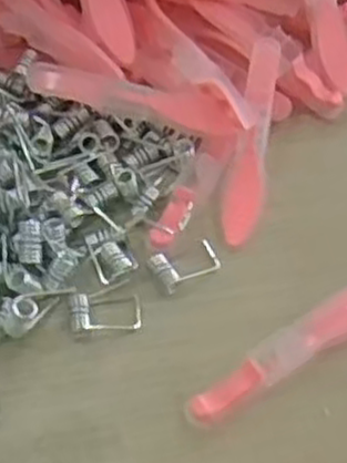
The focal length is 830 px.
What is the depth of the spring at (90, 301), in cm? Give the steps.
Endpoints: (69, 312), (141, 309)
True span: about 2.4 cm
Span in the image = sqrt((141 - 69)^2 + (312 - 309)^2) = 72 px
Depth = focal length * true span / span in the image = 830 * 2.4 / 72 = 27.7 cm
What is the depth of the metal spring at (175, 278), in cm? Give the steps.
Endpoints: (155, 277), (212, 247)
True span: about 2.2 cm
Span in the image = sqrt((212 - 155)^2 + (277 - 247)^2) = 64 px
Depth = focal length * true span / span in the image = 830 * 2.2 / 64 = 28.5 cm
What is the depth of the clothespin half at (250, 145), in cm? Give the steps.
Endpoints: (276, 40), (233, 246)
True span: about 7.6 cm
Span in the image = sqrt((276 - 233)^2 + (246 - 40)^2) = 210 px
Depth = focal length * true span / span in the image = 830 * 7.6 / 210 = 30.0 cm
